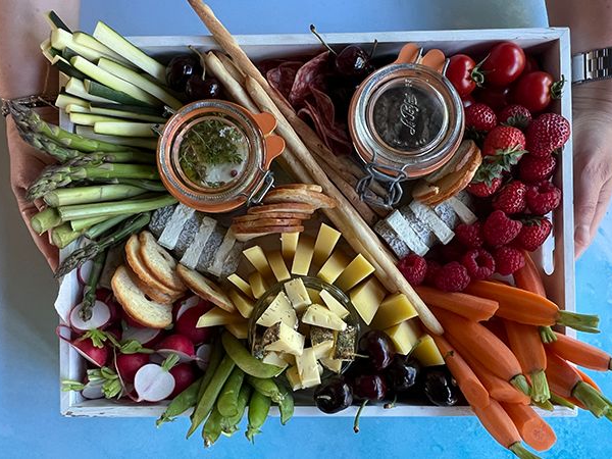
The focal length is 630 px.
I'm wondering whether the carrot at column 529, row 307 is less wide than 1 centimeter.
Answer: no
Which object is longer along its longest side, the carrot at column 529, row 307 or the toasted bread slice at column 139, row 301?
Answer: the carrot
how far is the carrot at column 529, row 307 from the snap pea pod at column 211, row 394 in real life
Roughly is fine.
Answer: ~27 centimeters
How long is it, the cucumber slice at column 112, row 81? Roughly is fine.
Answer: ~8 centimeters
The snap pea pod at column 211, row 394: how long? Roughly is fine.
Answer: ~7 centimeters
